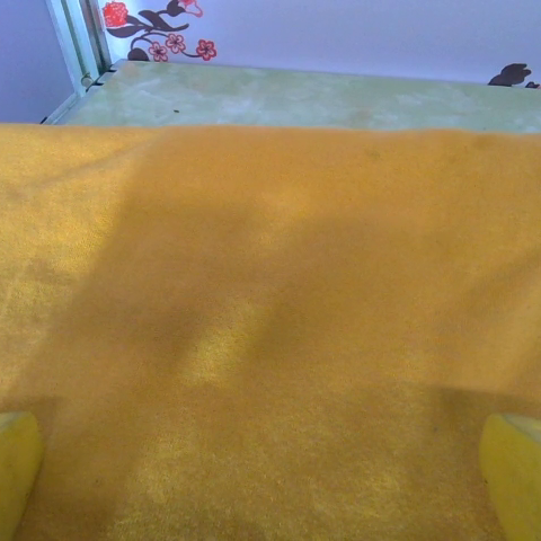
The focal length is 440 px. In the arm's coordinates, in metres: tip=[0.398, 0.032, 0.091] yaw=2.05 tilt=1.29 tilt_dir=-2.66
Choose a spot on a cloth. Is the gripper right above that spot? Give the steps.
Cloth: pixel (231, 316)
Going straight down, the gripper lands at: (258, 420)
Gap right in the picture ≈ -0.007 m
Gap up in the picture ≈ 0.025 m
Picture right, in the arm's axes = (cos(yaw), sin(yaw)) = (cos(2.05), sin(2.05)) = (-0.461, 0.887)
Picture up, in the arm's axes = (-sin(yaw), cos(yaw)) = (-0.887, -0.461)
Move = gap right · picture right + gap up · picture up = -0.007 · (-0.461, 0.887) + 0.025 · (-0.887, -0.461) = (-0.019, -0.018) m
New position = tip + move = (0.398, 0.032) + (-0.019, -0.018) = (0.379, 0.014) m
Length of the move = √((-0.019)² + (-0.018)²) = 0.026 m
Lined up (within 0.02 m)? 0.026 ≥ 0.02, so no
